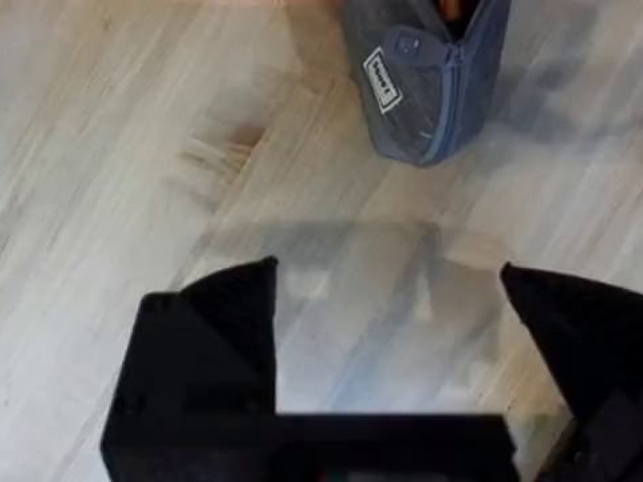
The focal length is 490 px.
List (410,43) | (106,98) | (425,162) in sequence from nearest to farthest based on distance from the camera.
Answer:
(410,43)
(425,162)
(106,98)

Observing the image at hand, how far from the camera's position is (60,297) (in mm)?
345

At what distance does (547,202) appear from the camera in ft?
1.18

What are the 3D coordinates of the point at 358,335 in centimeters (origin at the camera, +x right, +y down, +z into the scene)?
(2.6, 6.7, 34.9)

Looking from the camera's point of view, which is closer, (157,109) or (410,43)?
(410,43)

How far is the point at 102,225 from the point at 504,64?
314 millimetres

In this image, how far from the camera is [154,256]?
34.9 cm

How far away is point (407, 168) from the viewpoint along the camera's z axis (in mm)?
358

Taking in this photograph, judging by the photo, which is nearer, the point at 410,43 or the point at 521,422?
the point at 410,43

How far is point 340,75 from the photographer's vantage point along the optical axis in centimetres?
36.1

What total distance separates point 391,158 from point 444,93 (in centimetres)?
8.1

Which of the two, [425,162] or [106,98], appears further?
[106,98]

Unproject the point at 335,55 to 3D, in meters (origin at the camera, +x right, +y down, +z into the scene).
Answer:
(0.010, -0.136, 0.361)

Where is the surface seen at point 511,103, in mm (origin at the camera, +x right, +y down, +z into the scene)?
(134, -98, 363)

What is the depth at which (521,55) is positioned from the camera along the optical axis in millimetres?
365

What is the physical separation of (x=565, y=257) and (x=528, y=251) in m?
0.03

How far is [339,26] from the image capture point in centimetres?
36.3

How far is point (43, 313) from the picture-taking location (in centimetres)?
34.4

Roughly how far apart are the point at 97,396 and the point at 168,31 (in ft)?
0.90

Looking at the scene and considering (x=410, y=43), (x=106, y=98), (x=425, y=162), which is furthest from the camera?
(x=106, y=98)

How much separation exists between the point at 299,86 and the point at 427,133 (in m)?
0.11

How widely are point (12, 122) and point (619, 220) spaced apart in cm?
44.7

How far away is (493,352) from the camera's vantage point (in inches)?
13.84
